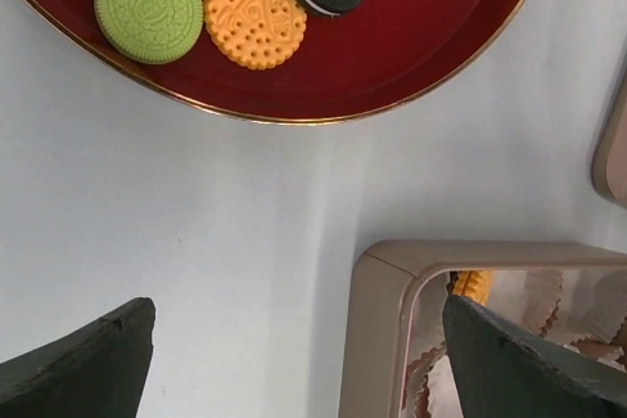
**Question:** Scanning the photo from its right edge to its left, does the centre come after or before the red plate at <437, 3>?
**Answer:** After

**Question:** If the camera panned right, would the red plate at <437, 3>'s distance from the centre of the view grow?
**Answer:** No

